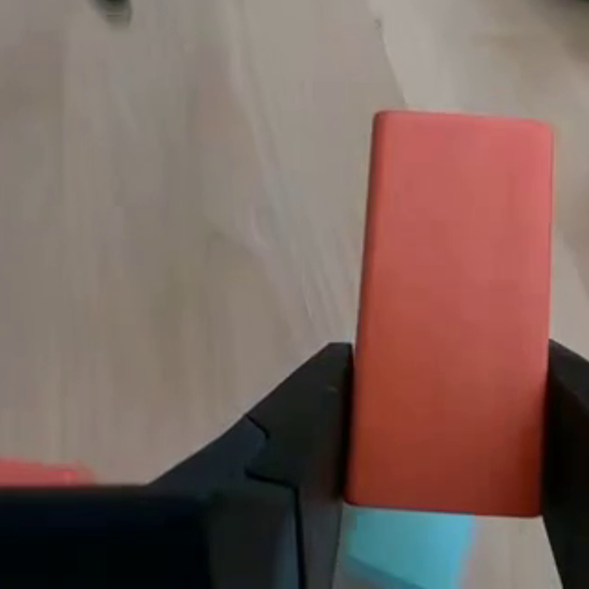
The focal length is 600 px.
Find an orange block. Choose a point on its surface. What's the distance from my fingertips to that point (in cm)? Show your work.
Where the fingertips would meet: pixel (433, 363), depth ≈ 10.9 cm
Orange block: pixel (451, 341), depth ≈ 8.9 cm
Forward = object depth − fingertip depth = 8.9 − 10.9 = -2.0 cm
Right of the fingertips ≈ 0.1 cm
Down from the fingertips ≈ -0.7 cm
Total distance = √(forward² + right² + down²) = √((-2.0)² + 0.1² + (-0.7)²) = 2.1 cm
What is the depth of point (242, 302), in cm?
20.0
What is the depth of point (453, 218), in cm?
9.2
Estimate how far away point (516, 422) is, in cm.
8.7
